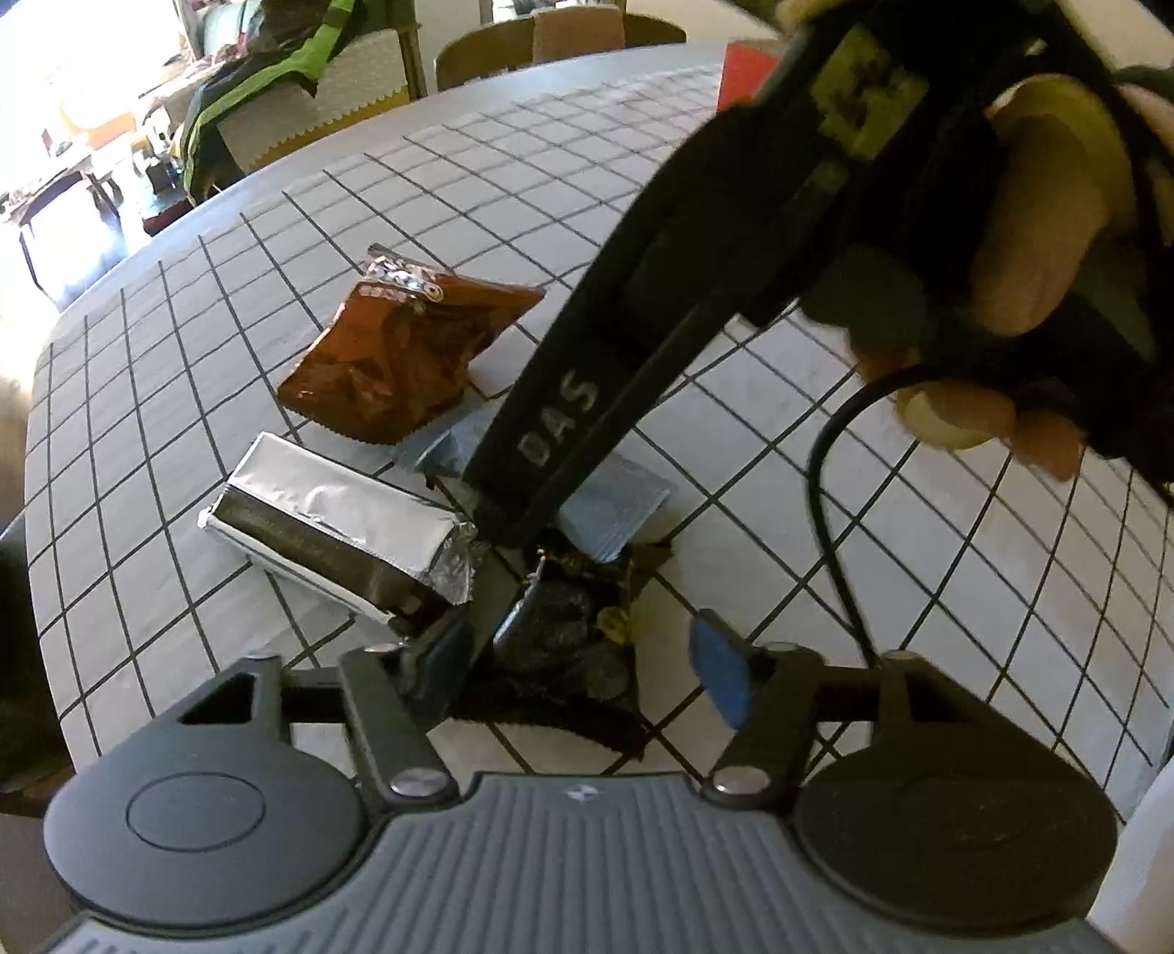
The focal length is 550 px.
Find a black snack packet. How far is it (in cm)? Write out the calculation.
Position in the image: (556, 664)
Opposite edges: (548, 726), (585, 556)
Apparent size = √((585 - 548)² + (726 - 556)²) = 174 px
Real size ≈ 5.2 cm
Distance = focal length · real size / apparent size = 550 · 5.2 / 174 = 16.4 cm
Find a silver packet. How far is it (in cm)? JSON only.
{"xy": [376, 548], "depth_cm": 17.7}
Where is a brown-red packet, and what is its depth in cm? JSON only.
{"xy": [389, 365], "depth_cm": 19.3}
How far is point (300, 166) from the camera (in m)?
0.377
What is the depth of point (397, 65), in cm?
141.2
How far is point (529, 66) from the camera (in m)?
0.664
